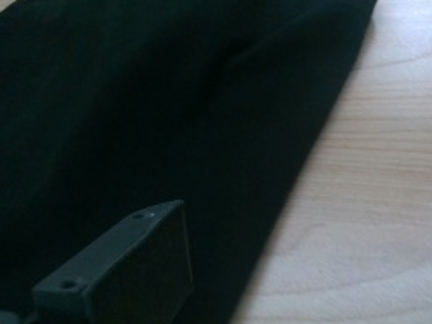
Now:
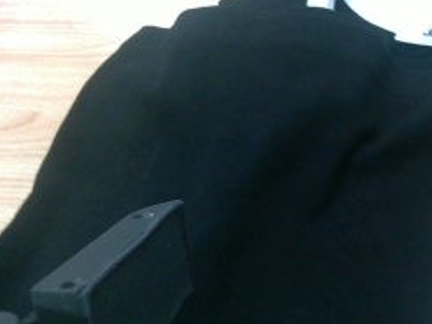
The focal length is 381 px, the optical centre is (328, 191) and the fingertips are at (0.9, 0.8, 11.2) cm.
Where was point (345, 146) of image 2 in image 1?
[217, 53]
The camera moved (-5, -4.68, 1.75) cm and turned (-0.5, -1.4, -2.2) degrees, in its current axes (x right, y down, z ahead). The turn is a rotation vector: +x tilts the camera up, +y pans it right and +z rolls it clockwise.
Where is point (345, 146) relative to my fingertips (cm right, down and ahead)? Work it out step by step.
In image 1: (217, 53)
Lens distortion: small
Corrected for the turn = (217, 53) rotated by (0.5, 1.4, 2.2) degrees = (232, 46)
Parallax in x = 232 - 345 = -113 px
Pixels from centre = 232 - 328 = -96 px
Depth = (focal length * move right - pixels from centre * move ahead) / parallax = (381 * (-5) - (-96) * 1.75) / (-113) = (-1905 - (-168)) / (-113) = -1737 / (-113) = 15.4 cm
Right of the camera = (x - centre x) * depth / focal length = (345 - 328) * 15.4 / 381 = 0.7 cm
Down from the camera = (y - centre y) * depth / focal length = (146 - 191) * 15.4 / 381 = -1.8 cm
From the fingertips = (right, down, depth) - fingertips = (0.7, -1.8, 15.4) - (0.9, 0.8, 11.2) = (-0.2, -2.6, 4.2) cm
Would closing now pinch that exact spot? no
